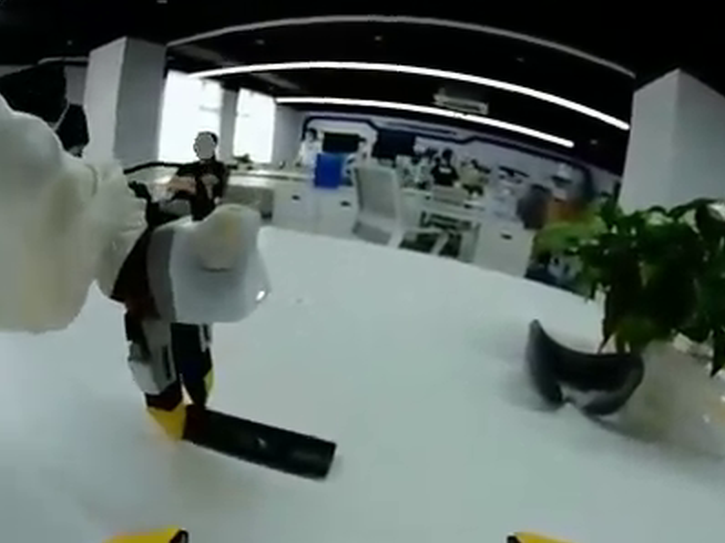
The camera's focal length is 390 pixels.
Nearer to camera: the potted green plant at <662, 294>, or the point at <312, 261>?
the potted green plant at <662, 294>
The point at <543, 206> vs the point at <618, 511>: is the first one farther from the camera?
yes
I'd like the distance from the camera to the point at <164, 491>.
0.226 metres
Do you think the point at <263, 99> or the point at <501, 440> is closer to the camera?
the point at <501, 440>
What distance separates the point at <527, 192> from the camera?
3.206 metres
Next, the distance between the point at <164, 491> and the potted green plant at <662, 294>.
0.556 metres
Please give distance of the point at <543, 206> from the point at <527, 192>.
0.263 metres
